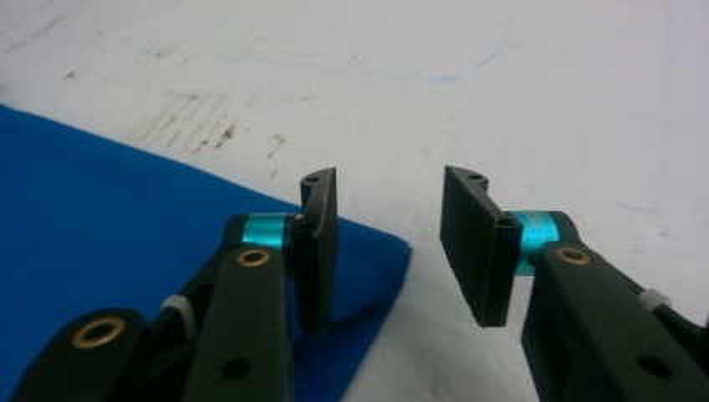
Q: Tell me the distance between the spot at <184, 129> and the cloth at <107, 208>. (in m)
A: 0.058m
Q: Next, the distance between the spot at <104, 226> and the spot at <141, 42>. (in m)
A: 0.183m
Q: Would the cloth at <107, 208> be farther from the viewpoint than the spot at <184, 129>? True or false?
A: False
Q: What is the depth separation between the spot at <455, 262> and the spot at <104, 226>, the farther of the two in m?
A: 0.069m
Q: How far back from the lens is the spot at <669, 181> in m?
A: 0.127m
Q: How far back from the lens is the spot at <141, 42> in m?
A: 0.281m
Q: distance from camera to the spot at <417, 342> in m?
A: 0.115m
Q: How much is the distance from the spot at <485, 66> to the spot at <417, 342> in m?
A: 0.138m
